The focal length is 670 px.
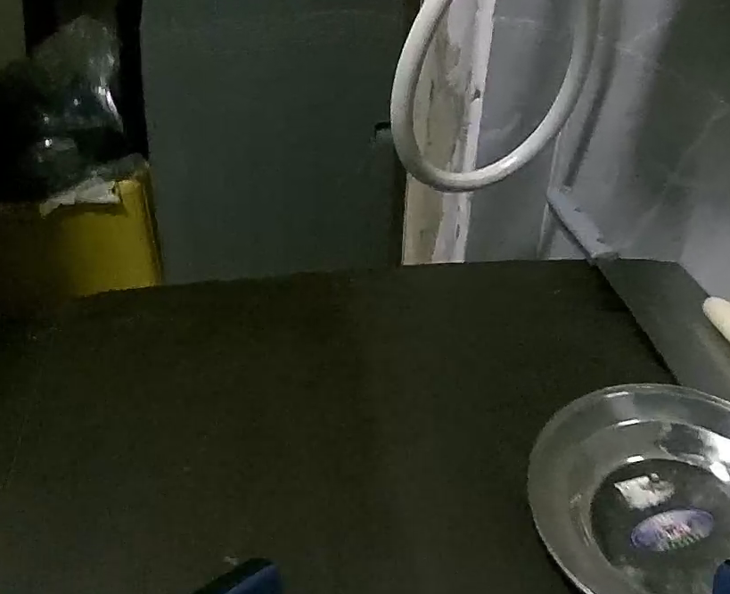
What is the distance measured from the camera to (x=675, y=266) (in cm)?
46.8

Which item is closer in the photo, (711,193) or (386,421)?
(386,421)

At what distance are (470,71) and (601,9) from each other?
0.477ft

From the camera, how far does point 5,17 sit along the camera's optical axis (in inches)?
58.73

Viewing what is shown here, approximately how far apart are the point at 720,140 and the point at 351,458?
33.4 cm

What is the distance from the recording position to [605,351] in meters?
0.389

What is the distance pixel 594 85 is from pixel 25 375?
1.749 ft

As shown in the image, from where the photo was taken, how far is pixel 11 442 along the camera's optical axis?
0.323 meters

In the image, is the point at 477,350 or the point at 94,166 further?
the point at 94,166

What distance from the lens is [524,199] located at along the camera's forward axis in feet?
2.337

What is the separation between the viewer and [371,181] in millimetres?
1097

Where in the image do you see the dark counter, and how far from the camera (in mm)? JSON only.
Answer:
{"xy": [311, 414], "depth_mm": 343}

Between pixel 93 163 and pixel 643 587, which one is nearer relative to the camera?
pixel 643 587

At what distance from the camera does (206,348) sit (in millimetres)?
388

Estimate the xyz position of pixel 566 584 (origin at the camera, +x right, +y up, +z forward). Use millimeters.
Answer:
(83, -121, 253)

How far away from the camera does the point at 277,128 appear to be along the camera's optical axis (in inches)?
40.22

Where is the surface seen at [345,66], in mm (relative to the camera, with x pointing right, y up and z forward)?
(-41, 352, 984)

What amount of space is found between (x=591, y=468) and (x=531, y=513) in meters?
0.038
